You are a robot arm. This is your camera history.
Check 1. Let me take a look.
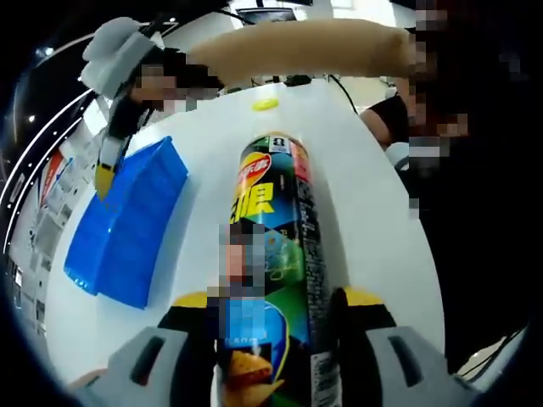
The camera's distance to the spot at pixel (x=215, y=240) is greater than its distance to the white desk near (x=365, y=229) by 0.027 m.
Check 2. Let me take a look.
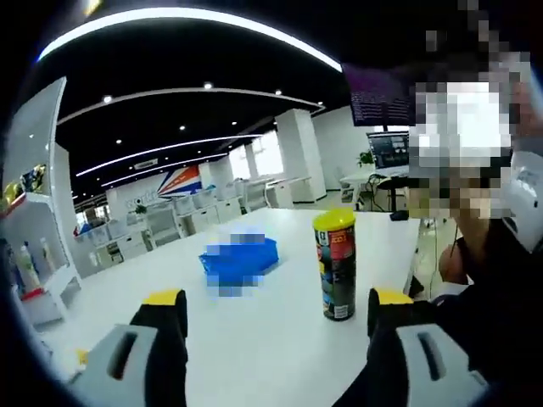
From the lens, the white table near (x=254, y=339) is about 0.279 m away.
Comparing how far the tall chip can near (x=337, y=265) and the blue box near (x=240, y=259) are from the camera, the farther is the blue box.
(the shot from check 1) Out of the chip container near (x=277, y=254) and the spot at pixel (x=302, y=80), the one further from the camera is the spot at pixel (x=302, y=80).
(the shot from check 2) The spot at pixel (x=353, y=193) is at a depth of 2.399 m.
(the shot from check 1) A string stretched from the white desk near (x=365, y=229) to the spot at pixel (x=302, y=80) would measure 0.556 m.
